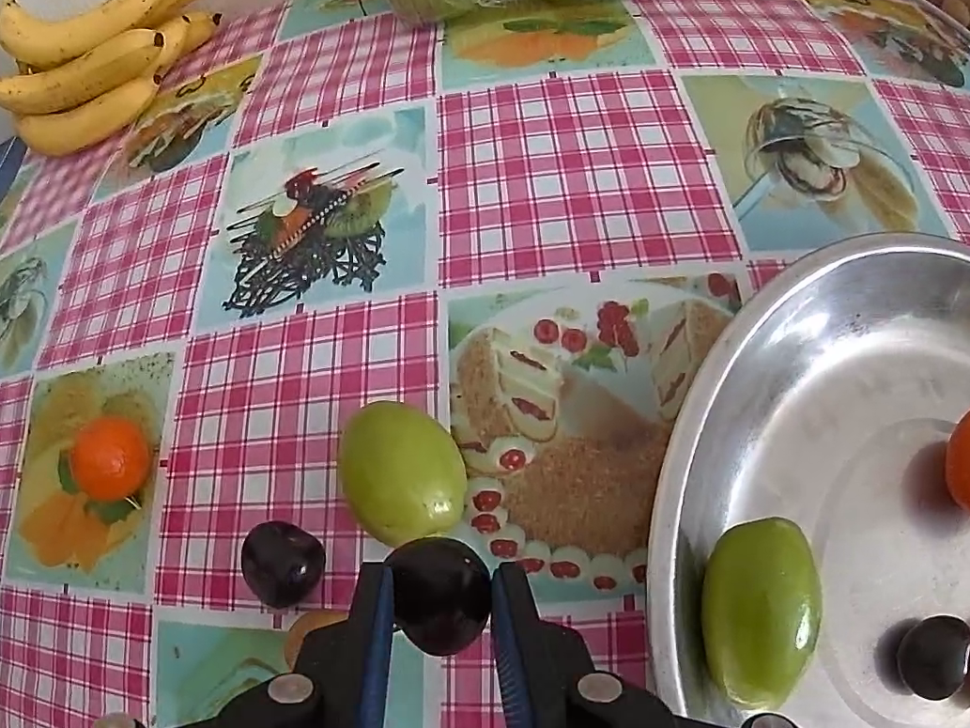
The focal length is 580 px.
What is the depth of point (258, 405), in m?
0.226
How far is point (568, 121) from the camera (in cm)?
23.4
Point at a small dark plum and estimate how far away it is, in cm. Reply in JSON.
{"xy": [284, 560], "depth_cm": 17.8}
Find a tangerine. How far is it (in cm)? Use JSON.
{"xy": [111, 454], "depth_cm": 20.9}
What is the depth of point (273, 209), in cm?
26.4
